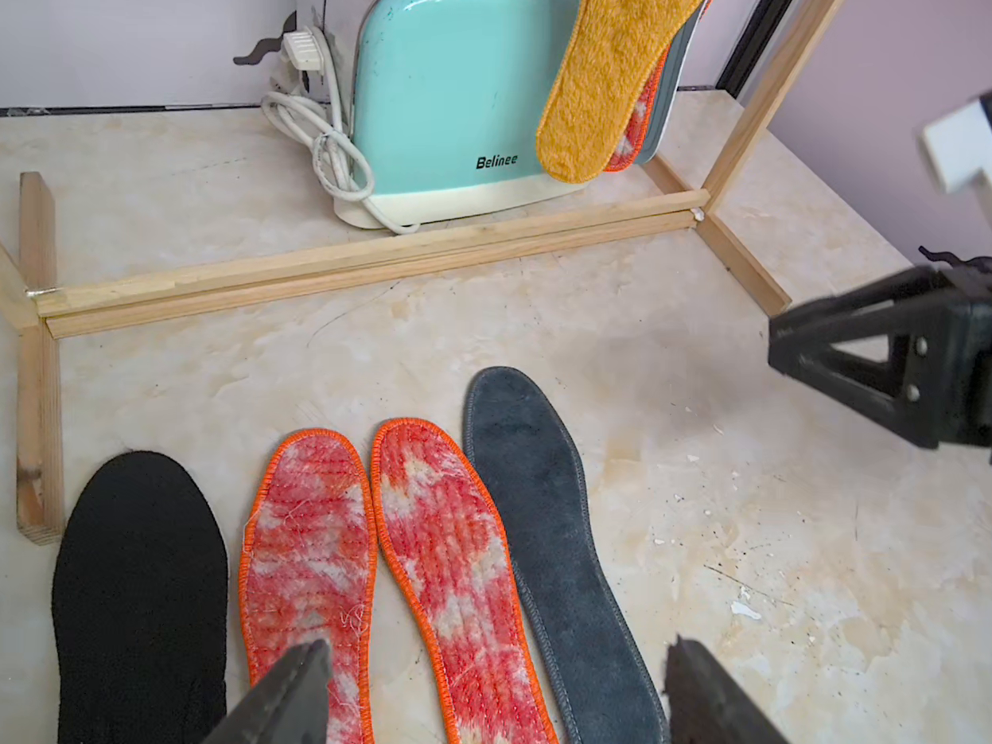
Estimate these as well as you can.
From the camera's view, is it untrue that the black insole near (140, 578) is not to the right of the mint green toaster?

no

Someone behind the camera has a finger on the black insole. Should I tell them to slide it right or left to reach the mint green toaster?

right

